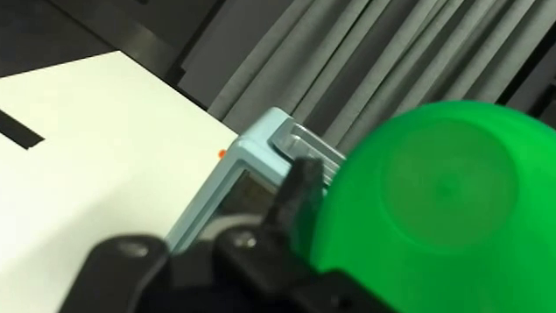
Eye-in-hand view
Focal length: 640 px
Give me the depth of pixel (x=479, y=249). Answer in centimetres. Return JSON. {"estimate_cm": 13.3}
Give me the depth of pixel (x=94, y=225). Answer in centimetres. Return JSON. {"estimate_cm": 65.9}
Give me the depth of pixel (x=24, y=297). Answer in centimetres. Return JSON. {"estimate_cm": 52.2}
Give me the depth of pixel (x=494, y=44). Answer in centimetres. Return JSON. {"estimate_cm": 254.5}
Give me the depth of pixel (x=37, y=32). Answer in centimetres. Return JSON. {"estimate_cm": 278.9}
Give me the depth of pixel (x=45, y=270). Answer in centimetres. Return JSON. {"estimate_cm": 56.4}
